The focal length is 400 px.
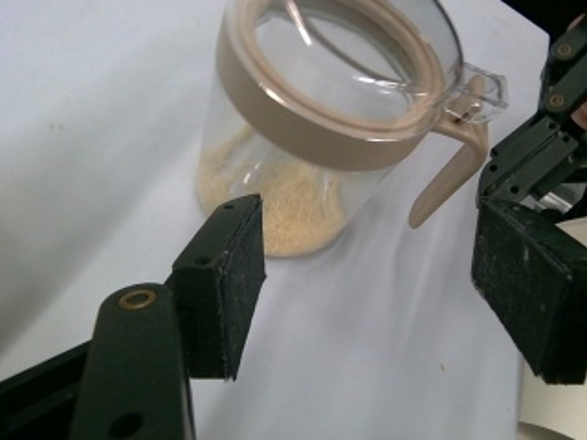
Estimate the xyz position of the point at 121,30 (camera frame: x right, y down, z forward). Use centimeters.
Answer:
(-9.4, -10.6, 23.0)

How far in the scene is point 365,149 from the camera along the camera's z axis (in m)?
0.12

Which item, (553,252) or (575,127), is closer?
(553,252)

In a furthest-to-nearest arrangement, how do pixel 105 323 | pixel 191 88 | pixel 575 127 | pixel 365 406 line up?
pixel 191 88
pixel 365 406
pixel 575 127
pixel 105 323

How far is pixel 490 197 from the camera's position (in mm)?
152

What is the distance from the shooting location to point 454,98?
5.33 inches

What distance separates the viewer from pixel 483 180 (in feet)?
0.51

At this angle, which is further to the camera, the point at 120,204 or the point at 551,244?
the point at 120,204

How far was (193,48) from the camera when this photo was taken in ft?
0.79

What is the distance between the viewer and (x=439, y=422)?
0.576 ft

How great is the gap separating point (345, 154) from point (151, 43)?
0.543ft

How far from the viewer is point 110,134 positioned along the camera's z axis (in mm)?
197

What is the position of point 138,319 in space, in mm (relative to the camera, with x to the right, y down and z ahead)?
(-25, 17, 68)

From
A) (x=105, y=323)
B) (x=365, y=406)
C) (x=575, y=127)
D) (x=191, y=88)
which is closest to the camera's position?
(x=105, y=323)

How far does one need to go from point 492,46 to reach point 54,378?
410mm

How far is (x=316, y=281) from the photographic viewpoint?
19.2cm

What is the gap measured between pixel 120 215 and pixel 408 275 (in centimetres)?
14.3

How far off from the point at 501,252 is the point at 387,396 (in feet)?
0.37

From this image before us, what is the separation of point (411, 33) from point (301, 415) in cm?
15.5

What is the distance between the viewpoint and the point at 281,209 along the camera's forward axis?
0.16 metres

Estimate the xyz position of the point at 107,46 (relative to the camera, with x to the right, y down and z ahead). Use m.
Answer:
(-0.098, -0.092, 0.221)

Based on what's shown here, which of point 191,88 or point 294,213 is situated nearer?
point 294,213

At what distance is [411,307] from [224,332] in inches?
5.71
